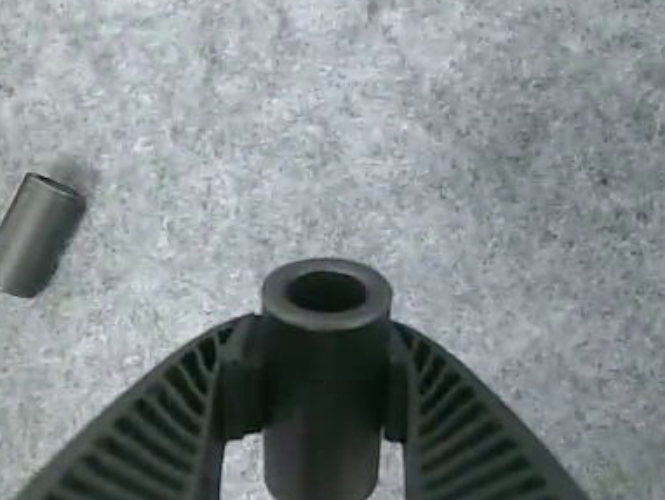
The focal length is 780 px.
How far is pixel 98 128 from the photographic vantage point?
9.72 inches

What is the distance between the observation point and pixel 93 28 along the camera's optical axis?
251 mm

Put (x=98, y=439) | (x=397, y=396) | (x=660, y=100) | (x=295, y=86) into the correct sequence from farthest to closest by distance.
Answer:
(x=295, y=86) → (x=660, y=100) → (x=397, y=396) → (x=98, y=439)

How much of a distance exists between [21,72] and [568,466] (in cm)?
20.4

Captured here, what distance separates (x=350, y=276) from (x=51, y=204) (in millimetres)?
141

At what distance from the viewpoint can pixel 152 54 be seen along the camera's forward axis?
0.243 metres

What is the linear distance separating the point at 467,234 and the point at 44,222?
0.409 feet

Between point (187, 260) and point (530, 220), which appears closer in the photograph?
point (530, 220)

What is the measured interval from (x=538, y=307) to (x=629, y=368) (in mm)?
27

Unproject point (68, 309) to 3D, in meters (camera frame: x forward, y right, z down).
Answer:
(0.245, -0.080, 0.018)

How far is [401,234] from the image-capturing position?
216mm

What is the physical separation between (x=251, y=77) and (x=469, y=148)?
69 mm

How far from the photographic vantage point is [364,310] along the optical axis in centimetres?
11.7

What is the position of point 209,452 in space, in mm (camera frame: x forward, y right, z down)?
(102, -16, 26)

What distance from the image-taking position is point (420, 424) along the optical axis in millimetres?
106

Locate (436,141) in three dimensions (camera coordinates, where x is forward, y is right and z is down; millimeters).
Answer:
(216, 29, -30)

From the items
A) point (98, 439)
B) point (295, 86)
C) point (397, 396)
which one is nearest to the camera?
point (98, 439)

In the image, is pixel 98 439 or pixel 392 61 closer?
pixel 98 439

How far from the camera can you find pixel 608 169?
0.662ft

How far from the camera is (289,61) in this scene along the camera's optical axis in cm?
23.0

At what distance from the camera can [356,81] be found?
0.734ft

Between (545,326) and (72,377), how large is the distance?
5.55 inches
